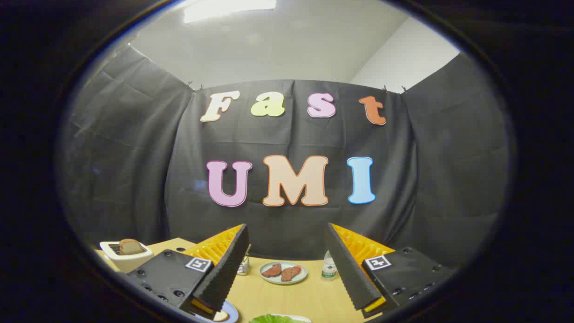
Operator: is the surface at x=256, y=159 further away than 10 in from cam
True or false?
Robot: true
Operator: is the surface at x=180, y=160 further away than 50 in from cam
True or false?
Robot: false
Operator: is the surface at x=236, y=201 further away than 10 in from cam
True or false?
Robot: true
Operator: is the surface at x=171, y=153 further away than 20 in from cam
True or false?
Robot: true
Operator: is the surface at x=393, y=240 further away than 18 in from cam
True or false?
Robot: true
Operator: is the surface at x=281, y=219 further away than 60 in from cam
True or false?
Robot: false
